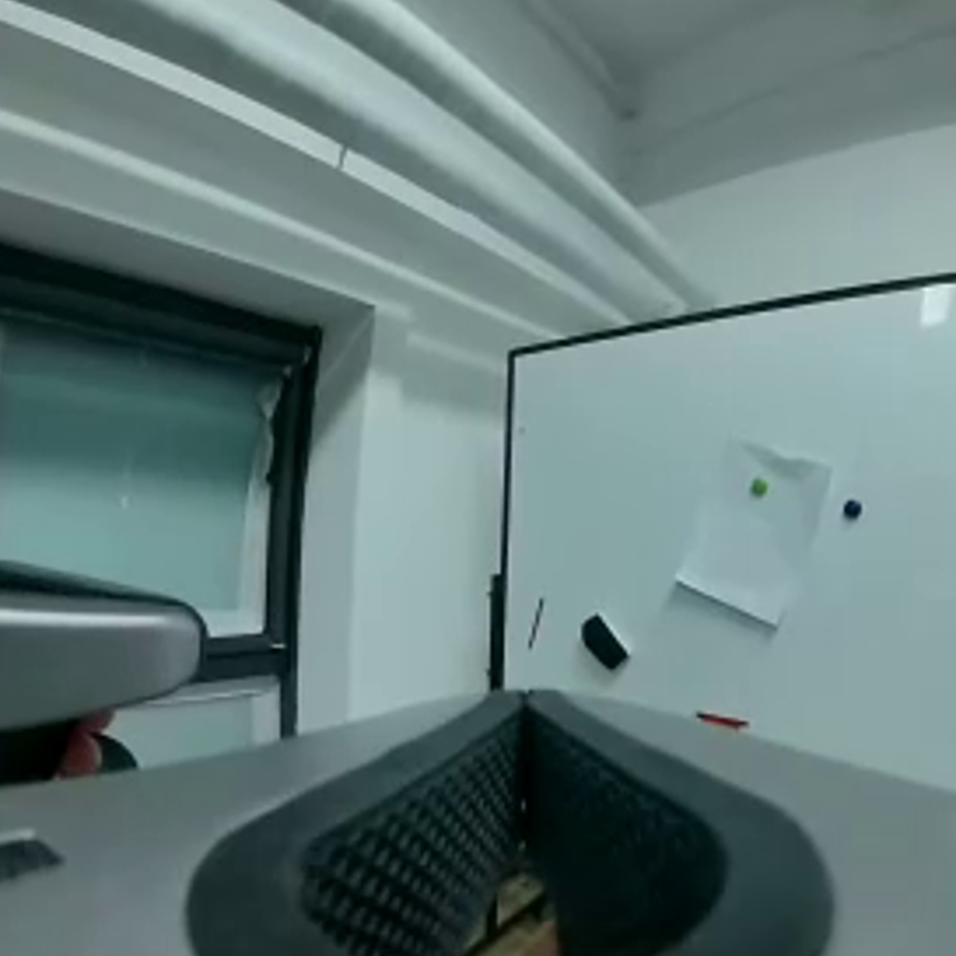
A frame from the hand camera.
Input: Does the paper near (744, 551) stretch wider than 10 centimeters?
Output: Yes.
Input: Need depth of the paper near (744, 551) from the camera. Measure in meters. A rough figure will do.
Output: 0.93
